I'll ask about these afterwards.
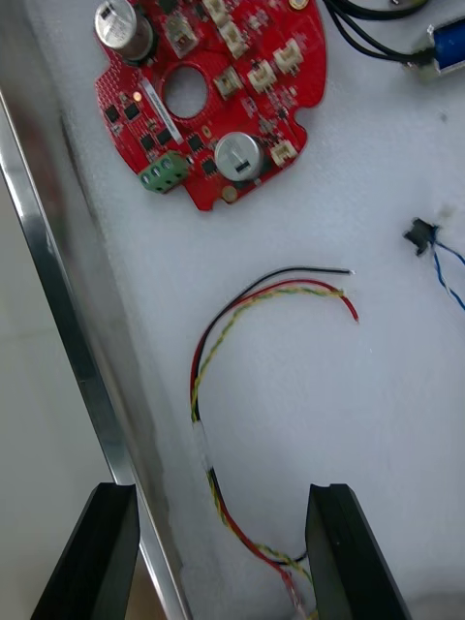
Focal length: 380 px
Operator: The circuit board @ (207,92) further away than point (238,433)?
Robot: No
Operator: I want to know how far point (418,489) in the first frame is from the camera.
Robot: About 17.2cm
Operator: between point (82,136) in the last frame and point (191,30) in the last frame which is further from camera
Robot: Point (82,136) in the last frame
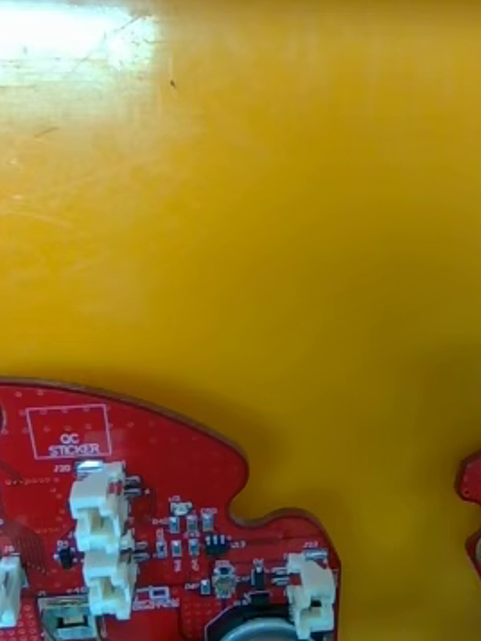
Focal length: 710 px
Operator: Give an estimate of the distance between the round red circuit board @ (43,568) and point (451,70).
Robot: About 9.0cm
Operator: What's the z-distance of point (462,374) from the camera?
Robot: About 10.2cm
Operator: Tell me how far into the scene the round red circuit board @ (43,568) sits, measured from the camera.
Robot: About 10.3cm
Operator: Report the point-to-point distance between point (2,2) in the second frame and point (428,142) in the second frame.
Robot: About 5.6cm
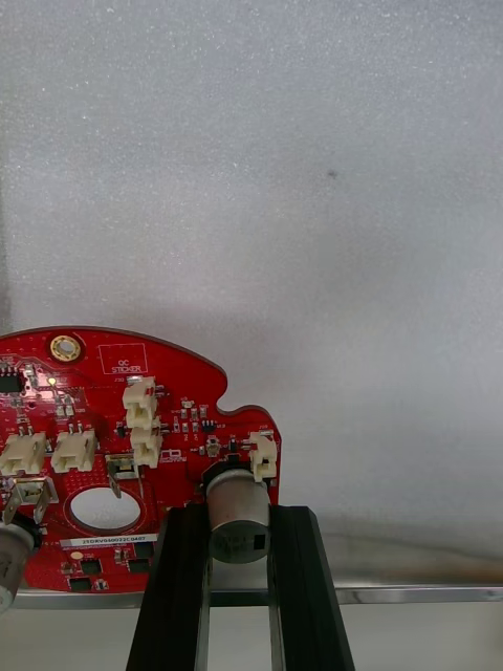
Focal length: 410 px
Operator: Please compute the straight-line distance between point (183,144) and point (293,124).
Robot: About 3.2cm
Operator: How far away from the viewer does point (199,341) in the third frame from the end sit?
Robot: About 17.1cm
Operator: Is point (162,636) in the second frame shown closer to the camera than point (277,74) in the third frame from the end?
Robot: Yes
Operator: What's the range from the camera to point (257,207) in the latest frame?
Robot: About 12.7cm
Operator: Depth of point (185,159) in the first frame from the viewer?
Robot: About 15.0cm
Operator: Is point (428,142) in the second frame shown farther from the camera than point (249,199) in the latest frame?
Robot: No
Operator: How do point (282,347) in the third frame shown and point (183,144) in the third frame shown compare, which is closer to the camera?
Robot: Point (183,144) in the third frame shown
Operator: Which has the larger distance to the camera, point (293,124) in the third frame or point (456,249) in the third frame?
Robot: Point (456,249) in the third frame
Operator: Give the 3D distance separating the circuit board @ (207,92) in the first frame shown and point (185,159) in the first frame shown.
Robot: About 2.5cm
